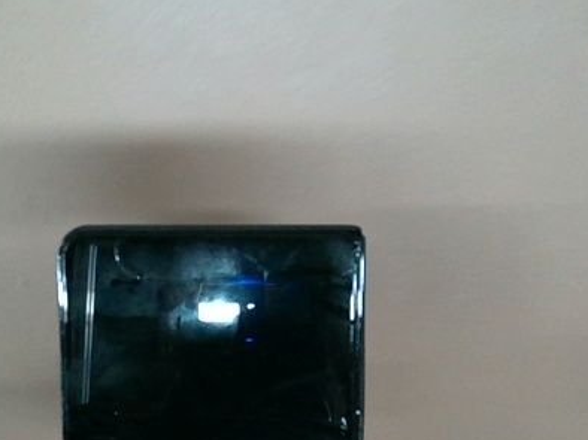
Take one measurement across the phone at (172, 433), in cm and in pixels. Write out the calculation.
Real span ≈ 7.0 cm
Opposite edges: (64, 433), (361, 433)
Span in pixels = 361 − 64 = 297 px
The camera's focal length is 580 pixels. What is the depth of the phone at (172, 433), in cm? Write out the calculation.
Depth = focal length × real span / span in pixels = 580 × 7.0 / 297 = 13.7 cm
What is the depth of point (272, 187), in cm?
22.1
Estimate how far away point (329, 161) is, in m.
0.219
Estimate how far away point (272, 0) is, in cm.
19.9
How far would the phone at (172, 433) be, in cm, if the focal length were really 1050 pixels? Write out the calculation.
Depth = focal length × real span / span in pixels = 1050 × 7.0 / 297 = 24.7 cm
